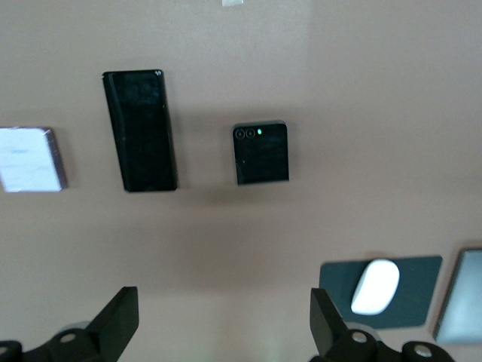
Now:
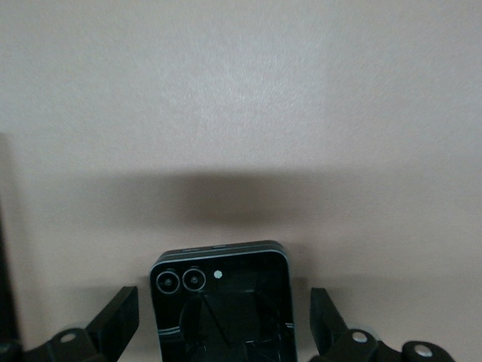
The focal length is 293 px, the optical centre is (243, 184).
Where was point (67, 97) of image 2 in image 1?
[197, 52]
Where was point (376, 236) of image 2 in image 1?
[323, 116]
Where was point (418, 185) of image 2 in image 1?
[342, 94]
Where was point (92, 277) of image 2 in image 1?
[204, 132]
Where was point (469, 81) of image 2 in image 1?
[366, 49]
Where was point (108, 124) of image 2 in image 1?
[214, 64]
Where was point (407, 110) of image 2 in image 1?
[339, 61]
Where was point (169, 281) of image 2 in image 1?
[240, 130]
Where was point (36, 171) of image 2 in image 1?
[183, 85]
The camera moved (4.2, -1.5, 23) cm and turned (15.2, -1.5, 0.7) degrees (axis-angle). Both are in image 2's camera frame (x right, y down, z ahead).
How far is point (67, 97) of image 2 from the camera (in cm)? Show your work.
Match in image 1: (197, 52)
Lens distortion: small
Without the rotation = (197, 52) rotated by (-15.2, 1.5, -0.7) degrees = (207, 138)
Disparity in x = 207 - 67 = 140 px
Pixels from centre = 207 - 243 = -36 px
Depth = (focal length × move right - pixels from centre × move ahead) / disparity = (293 × 4.2 - (-36) × 23) / 140 = (1230.6 - (-828)) / 140 = 2058.6 / 140 = 14.7 cm
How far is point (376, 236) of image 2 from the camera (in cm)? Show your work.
Match in image 1: (323, 116)
Lens distortion: small
Without the rotation = (323, 116) rotated by (-15.2, 1.5, -0.7) degrees = (329, 194)
Disparity in x = 329 - 376 = -47 px
Pixels from centre = 329 - 243 = 86 px
Depth = (focal length × move right - pixels from centre × move ahead) / disparity = (293 × 4.2 - 86 × 23) / (-47) = (1230.6 - 1978) / (-47) = -747.4 / (-47) = 15.9 cm
